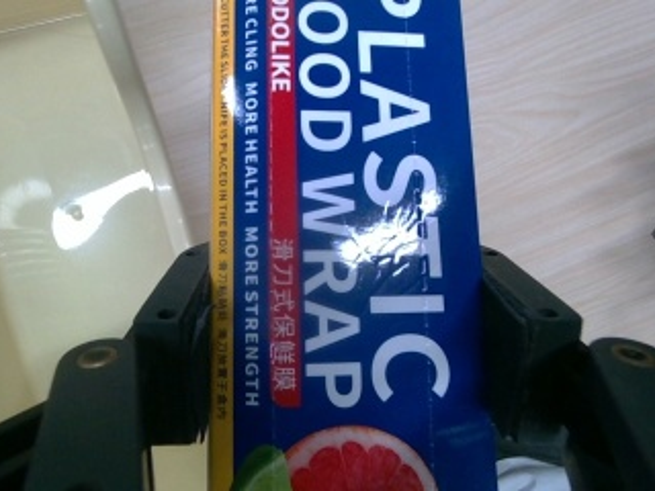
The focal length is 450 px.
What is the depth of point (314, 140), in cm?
9.0
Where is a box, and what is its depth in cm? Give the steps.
Location: (346, 266)
Edge pixels: (211, 245), (477, 245)
Apparent size = 477 - 211 = 266 px
Physical size ≈ 5.3 cm
Depth = focal length × physical size / apparent size = 450 × 5.3 / 266 = 9.0 cm
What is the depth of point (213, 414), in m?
0.080
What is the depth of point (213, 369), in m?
0.081
